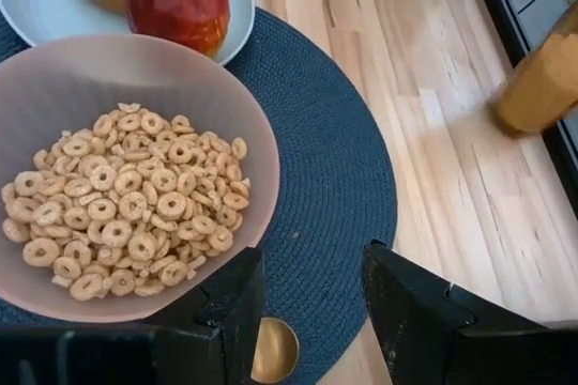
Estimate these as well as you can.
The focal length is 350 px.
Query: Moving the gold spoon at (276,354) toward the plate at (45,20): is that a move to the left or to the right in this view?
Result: left
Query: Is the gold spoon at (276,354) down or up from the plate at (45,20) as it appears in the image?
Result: down
